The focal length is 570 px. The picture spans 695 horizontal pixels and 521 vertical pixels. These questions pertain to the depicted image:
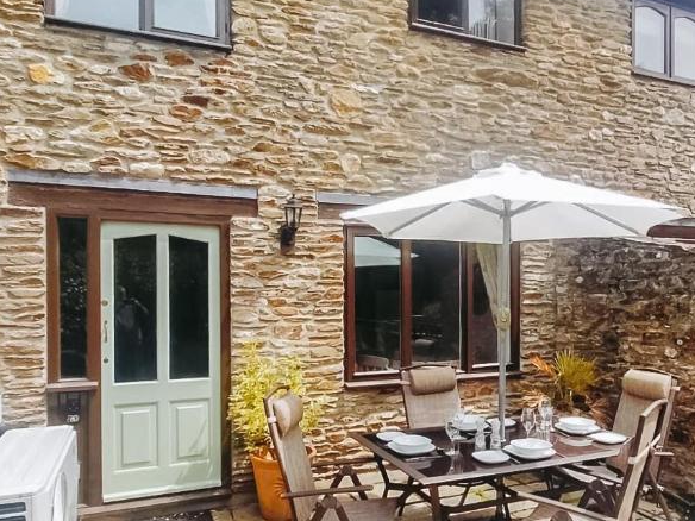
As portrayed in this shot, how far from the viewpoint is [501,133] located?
658 centimetres

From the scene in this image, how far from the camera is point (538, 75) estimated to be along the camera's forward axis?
22.4 ft

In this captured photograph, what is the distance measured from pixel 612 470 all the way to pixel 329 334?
9.27 feet

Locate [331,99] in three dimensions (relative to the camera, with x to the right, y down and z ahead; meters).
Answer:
(-0.13, -1.54, 5.89)

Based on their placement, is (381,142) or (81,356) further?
(381,142)

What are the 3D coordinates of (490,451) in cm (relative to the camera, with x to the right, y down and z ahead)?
(93, 124, 351)

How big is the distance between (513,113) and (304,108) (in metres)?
2.49

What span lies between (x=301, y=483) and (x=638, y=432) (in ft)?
6.62

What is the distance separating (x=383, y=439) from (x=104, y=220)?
9.93ft

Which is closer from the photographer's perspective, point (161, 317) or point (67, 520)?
point (67, 520)

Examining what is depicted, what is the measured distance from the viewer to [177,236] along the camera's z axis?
209 inches

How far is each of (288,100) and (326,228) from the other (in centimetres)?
125

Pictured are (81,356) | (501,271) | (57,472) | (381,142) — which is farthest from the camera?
(381,142)

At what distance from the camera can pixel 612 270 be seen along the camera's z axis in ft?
19.2

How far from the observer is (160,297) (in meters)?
5.20

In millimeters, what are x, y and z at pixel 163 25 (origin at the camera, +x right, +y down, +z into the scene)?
(-1577, -2015, 5485)

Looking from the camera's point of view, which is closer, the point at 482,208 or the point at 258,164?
the point at 482,208

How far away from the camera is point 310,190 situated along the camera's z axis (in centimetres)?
570

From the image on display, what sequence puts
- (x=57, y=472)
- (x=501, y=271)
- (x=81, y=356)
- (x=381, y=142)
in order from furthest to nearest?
(x=381, y=142) > (x=81, y=356) > (x=501, y=271) > (x=57, y=472)

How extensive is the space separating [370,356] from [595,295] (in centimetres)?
254

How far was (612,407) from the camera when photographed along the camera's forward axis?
5.49 m

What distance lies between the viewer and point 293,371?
527cm

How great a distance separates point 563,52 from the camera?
7.00 meters
